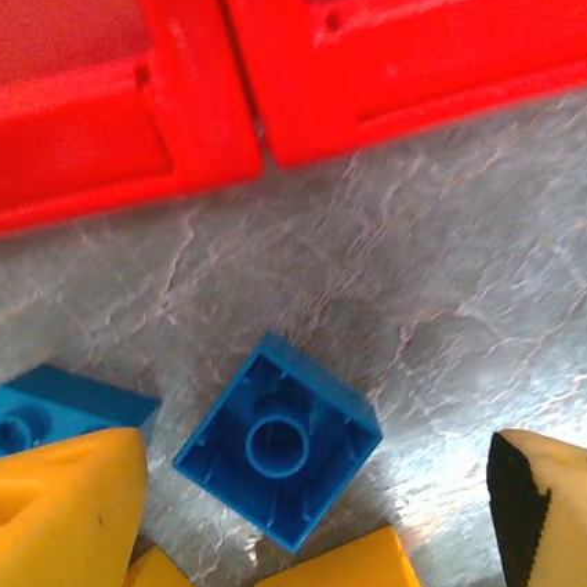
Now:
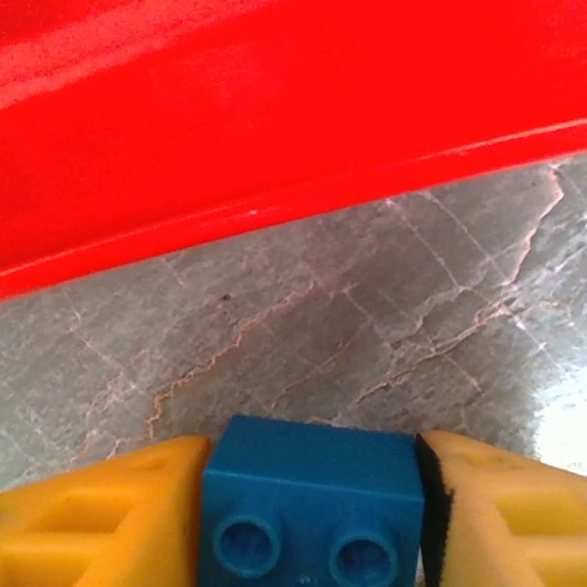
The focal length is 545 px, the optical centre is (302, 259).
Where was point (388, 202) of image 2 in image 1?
[83, 239]
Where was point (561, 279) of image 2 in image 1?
[197, 289]
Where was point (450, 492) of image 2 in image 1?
on the gripper
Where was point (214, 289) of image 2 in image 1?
out of view
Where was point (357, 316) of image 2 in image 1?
[67, 316]
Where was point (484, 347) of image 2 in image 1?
[151, 335]
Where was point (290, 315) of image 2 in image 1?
[23, 316]
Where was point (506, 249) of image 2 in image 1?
[161, 269]
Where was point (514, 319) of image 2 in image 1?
[169, 316]
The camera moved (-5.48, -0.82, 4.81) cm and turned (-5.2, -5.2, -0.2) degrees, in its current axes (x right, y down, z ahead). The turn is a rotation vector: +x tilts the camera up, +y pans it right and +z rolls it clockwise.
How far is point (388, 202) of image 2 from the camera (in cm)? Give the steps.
Match in image 1: (83, 239)
Lens distortion: small
Without the rotation = (83, 239) rotated by (5.2, 5.2, 0.2) degrees = (137, 190)
Shift in x = 137 - 388 = -251 px
Pixels from centre = 137 - 302 = -165 px
Depth = (focal length * move right - pixels from centre * move ahead) / shift = (545 * (-5.48) - (-165) * 4.81) / (-251) = (-2986.6 - (-793.65)) / (-251) = -2192.95 / (-251) = 8.7 cm
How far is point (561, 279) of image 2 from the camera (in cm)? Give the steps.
Match in image 1: (197, 289)
Lens distortion: small
Without the rotation = (197, 289) rotated by (5.2, 5.2, 0.2) degrees = (248, 239)
Shift in x = 248 - 561 = -313 px
Pixels from centre = 248 - 302 = -54 px
Depth = (focal length * move right - pixels from centre * move ahead) / shift = (545 * (-5.48) - (-54) * 4.81) / (-313) = (-2986.6 - (-259.74)) / (-313) = -2726.86 / (-313) = 8.7 cm
